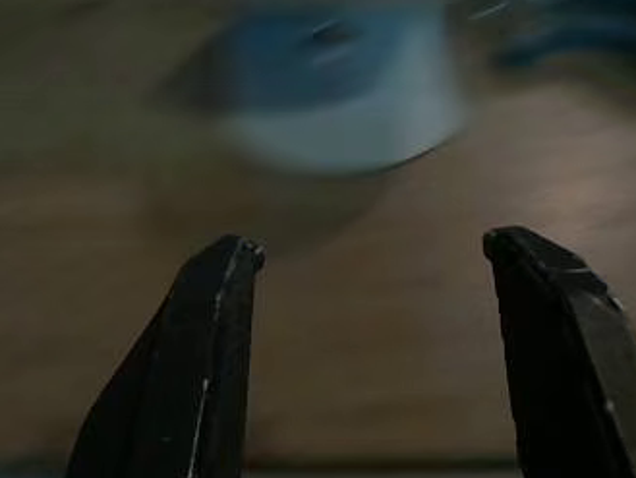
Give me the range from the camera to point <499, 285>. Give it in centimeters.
11.3 centimeters

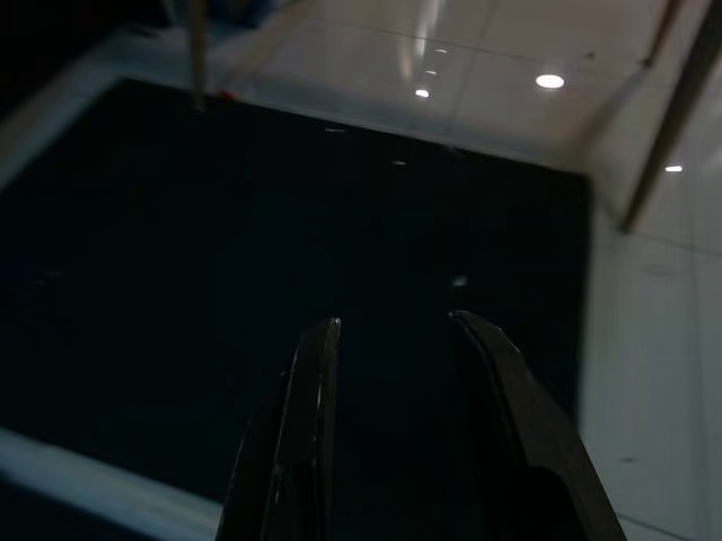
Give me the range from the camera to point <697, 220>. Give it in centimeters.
100.5 centimeters

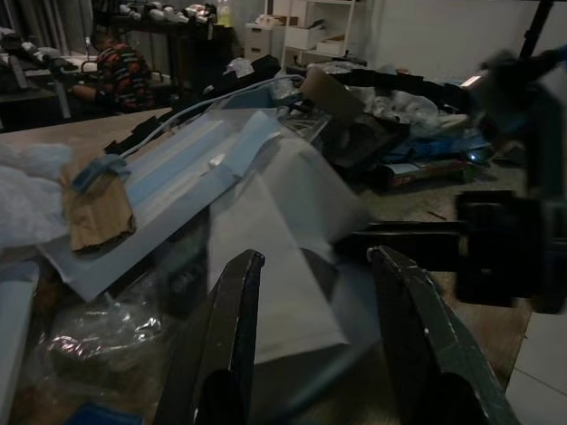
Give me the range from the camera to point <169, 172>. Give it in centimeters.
25.8 centimeters

